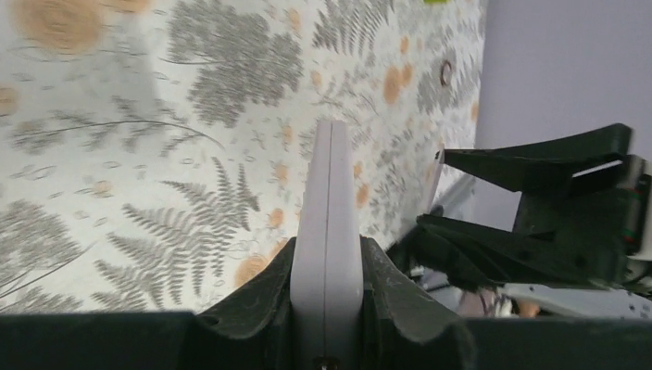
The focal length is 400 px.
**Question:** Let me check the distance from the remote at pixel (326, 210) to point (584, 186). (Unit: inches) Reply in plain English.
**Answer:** The vector from the remote at pixel (326, 210) to point (584, 186) has a length of 8.9 in.

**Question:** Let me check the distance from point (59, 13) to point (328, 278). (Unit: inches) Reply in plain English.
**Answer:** The vector from point (59, 13) to point (328, 278) has a length of 8.2 in.

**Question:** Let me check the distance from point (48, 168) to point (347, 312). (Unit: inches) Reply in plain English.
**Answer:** The vector from point (48, 168) to point (347, 312) has a length of 8.0 in.

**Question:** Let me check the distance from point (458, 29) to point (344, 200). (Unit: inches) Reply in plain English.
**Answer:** The vector from point (458, 29) to point (344, 200) has a length of 24.3 in.

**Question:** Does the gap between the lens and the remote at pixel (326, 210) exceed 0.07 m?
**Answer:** yes

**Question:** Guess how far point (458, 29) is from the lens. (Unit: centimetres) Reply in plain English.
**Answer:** The camera sees point (458, 29) at a depth of 63.9 cm.

